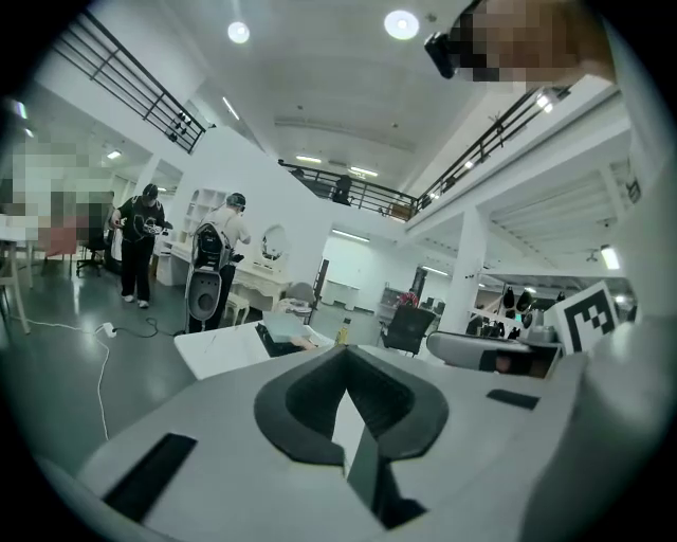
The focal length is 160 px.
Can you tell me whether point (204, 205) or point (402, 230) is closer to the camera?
Should be point (204, 205).
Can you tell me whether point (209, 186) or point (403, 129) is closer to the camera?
Should be point (209, 186).
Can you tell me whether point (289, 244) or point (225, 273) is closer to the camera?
Should be point (225, 273).
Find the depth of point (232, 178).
The camera is 2.44 metres from point (232, 178).
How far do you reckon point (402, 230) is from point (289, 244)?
I'd say 3.07 metres.
